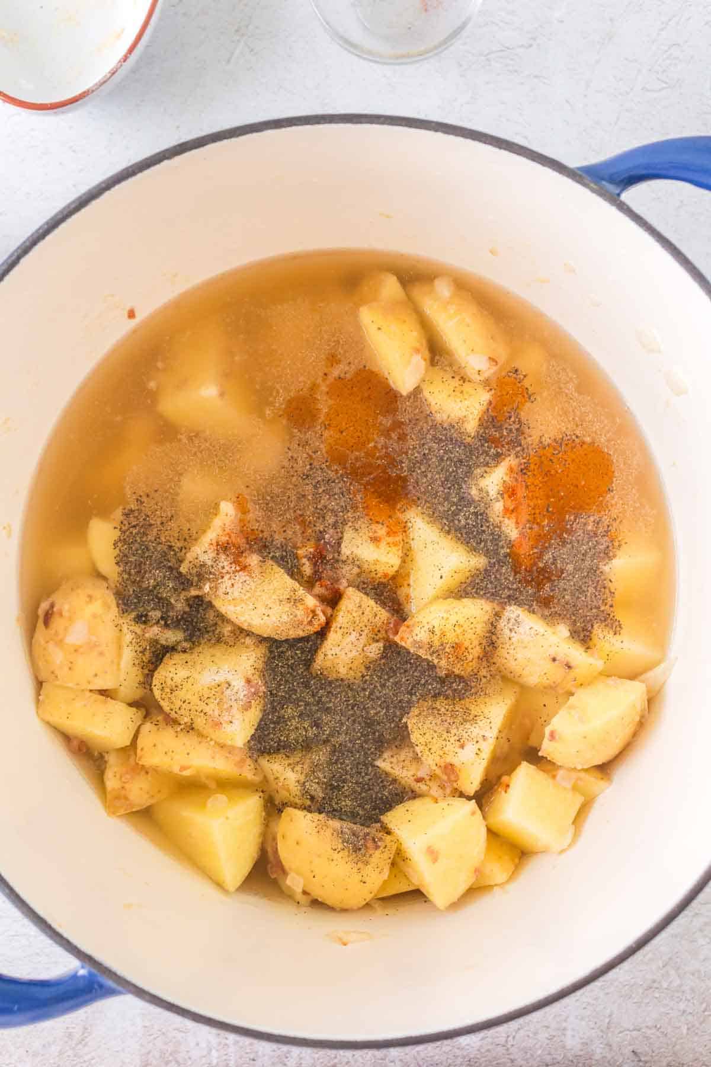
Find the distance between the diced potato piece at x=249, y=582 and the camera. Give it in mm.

Its depth is about 459 mm.

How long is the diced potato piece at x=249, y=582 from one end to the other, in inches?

I'd say 1.8 in.

